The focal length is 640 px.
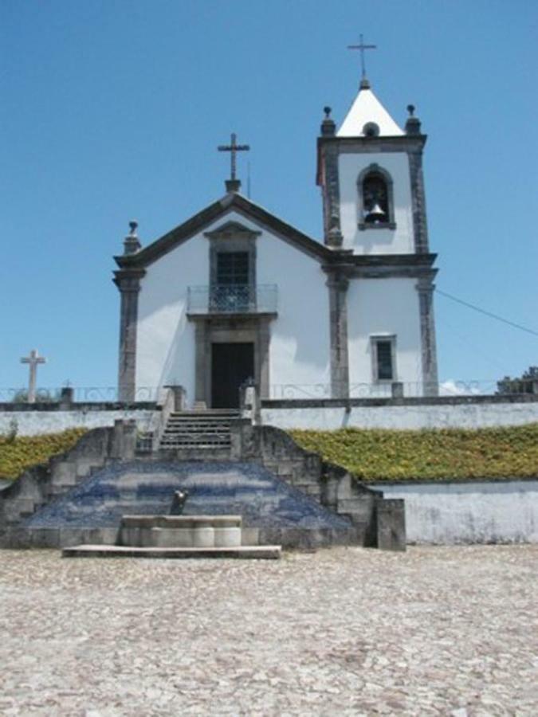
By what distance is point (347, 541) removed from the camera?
11359mm

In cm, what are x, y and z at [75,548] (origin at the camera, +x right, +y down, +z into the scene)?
(-314, 308, 1039)

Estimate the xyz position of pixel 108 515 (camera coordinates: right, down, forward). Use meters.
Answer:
(-2.90, 2.83, 11.59)

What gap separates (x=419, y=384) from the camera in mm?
18719

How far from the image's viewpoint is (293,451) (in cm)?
1212

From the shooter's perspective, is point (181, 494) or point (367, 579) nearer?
point (367, 579)

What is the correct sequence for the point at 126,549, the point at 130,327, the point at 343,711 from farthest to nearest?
the point at 130,327, the point at 126,549, the point at 343,711

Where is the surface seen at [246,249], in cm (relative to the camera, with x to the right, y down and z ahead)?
(-69, -336, 1980)

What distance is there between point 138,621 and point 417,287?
15.5 m

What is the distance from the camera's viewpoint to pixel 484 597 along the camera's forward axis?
7.00 metres

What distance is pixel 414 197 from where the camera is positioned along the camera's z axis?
69.2 ft

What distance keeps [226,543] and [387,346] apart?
10.1m

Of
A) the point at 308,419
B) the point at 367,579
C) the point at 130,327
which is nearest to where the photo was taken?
the point at 367,579

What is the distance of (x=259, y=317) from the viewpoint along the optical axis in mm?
18969

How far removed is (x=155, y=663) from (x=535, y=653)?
2796 mm

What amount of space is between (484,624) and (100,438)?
329 inches

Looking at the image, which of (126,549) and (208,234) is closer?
(126,549)

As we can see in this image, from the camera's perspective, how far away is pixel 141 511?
11703 mm

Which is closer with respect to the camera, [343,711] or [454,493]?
[343,711]

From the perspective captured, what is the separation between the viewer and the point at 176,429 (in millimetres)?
14648

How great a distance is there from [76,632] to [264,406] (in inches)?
416

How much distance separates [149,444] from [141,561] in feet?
12.6

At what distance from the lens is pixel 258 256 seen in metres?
19.8
